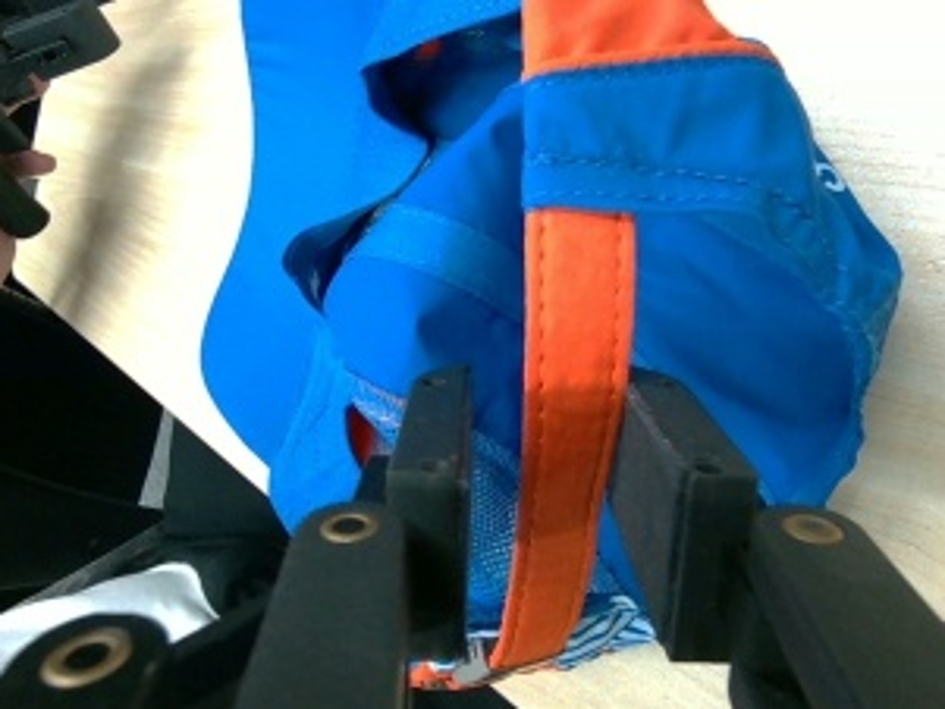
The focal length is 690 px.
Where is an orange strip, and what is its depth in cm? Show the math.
Pixel: (579, 330)
Opposite edges: (522, 439), (613, 447)
Size in the image = sqrt((613 - 522)^2 + (447 - 439)^2) = 91 px
True size ≈ 1.2 cm
Distance = focal length * true size / size in the image = 690 * 1.2 / 91 = 9.1 cm
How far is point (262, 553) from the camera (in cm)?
35.3
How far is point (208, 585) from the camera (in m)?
0.330
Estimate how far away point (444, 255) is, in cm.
14.8
